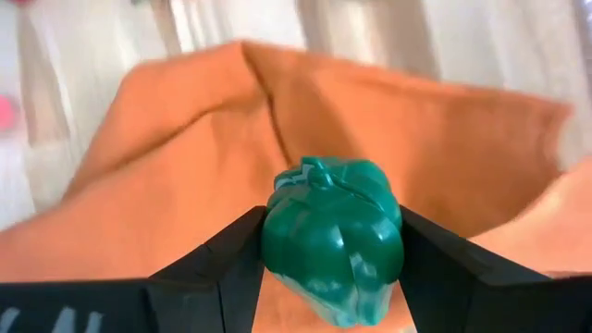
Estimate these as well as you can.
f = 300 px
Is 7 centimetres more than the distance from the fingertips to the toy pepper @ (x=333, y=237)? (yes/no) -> Yes.
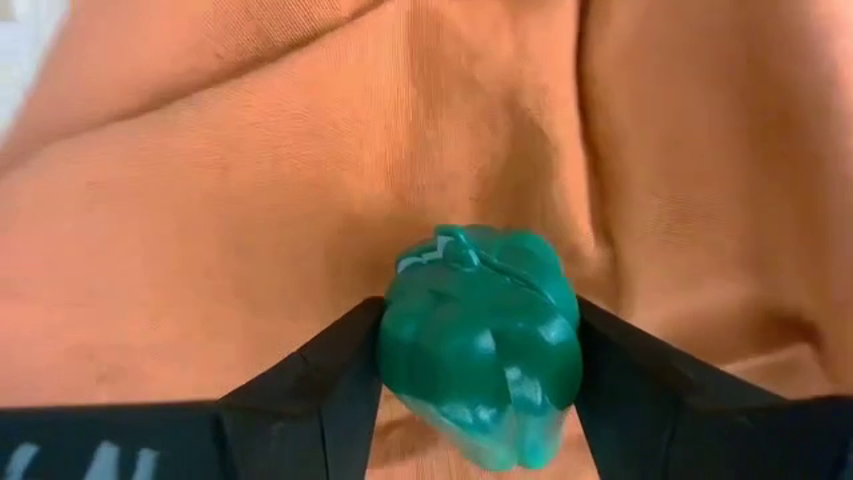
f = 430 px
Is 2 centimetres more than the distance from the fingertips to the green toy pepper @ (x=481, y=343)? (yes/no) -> No.
